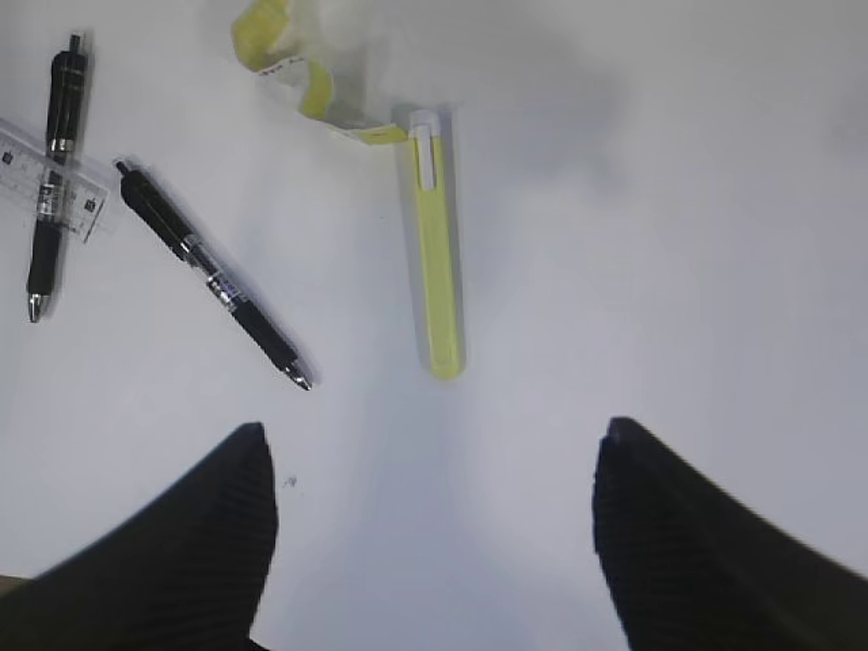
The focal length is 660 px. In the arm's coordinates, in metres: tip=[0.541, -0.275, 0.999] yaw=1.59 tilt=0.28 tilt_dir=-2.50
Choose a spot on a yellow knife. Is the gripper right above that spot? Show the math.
Yellow knife: at (436, 258)
Spot straight below the gripper: (493, 269)
Offset right in the image ≈ -0.027 m
Offset up in the image ≈ 0.007 m
Image right, in the arm's axes = (cos(yaw), sin(yaw)) = (cos(1.59), sin(1.59)) = (-0.019, 1.000)
Image up, in the arm's axes = (-sin(yaw), cos(yaw)) = (-1.000, -0.019)
Move = offset right · image right + offset up · image up = -0.027 · (-0.019, 1.000) + 0.007 · (-1.000, -0.019) = (-0.006, -0.027) m
Goal = tip + move = (0.541, -0.275) + (-0.006, -0.027) = (0.535, -0.302) m
Length of the move = √((-0.006)² + (-0.027)²) = 0.028 m
Lined up (within 0.02 m)? 0.028 ≥ 0.02, so no
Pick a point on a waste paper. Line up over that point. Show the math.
Waste paper: at (293, 61)
Spot straight below the gripper: (493, 269)
Offset right in the image ≈ -0.094 m
Offset up in the image ≈ 0.097 m
Image right, in the arm's axes = (cos(yaw), sin(yaw)) = (cos(1.59), sin(1.59)) = (-0.019, 1.000)
Image up, in the arm's axes = (-sin(yaw), cos(yaw)) = (-1.000, -0.019)
Move = offset right · image right + offset up · image up = -0.094 · (-0.019, 1.000) + 0.097 · (-1.000, -0.019) = (-0.095, -0.096) m
Goal = tip + move = (0.541, -0.275) + (-0.095, -0.096) = (0.446, -0.371) m
Length of the move = √((-0.095)² + (-0.096)²) = 0.135 m
Already lined up (within 0.02 m)? 0.135 ≥ 0.02, so no
